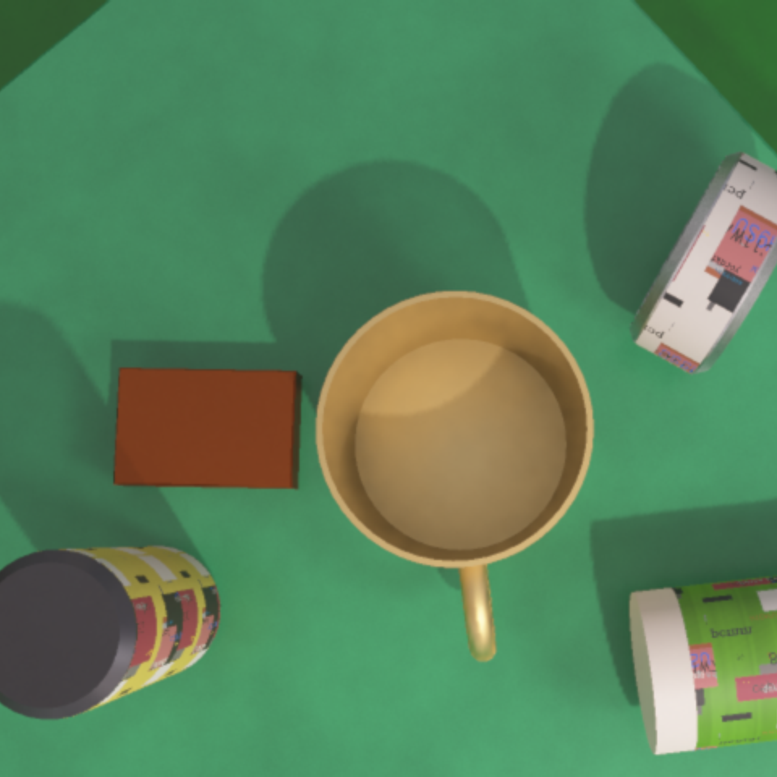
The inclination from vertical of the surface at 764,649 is 78°.
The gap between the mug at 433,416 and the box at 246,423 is 2.1 centimeters.
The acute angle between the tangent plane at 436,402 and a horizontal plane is 0°.
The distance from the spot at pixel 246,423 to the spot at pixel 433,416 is 7.6 centimeters.
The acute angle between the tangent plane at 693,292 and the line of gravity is 57°.
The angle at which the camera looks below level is 82°.
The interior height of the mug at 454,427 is 7.8 centimeters.
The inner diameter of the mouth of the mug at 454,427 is 9.4 centimeters.
